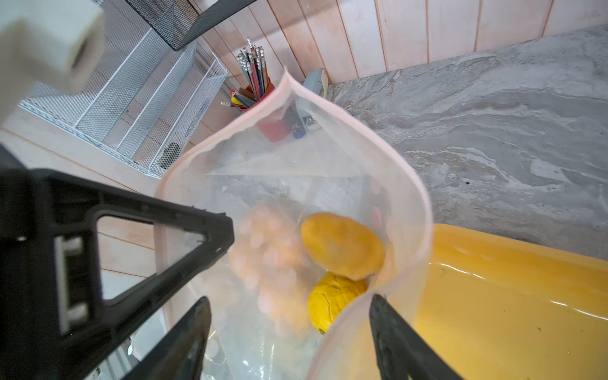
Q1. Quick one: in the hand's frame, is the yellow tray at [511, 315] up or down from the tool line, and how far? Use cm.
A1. down 11.5 cm

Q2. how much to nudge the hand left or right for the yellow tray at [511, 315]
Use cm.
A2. right 22.1 cm

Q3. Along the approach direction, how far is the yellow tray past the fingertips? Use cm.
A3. 7.7 cm

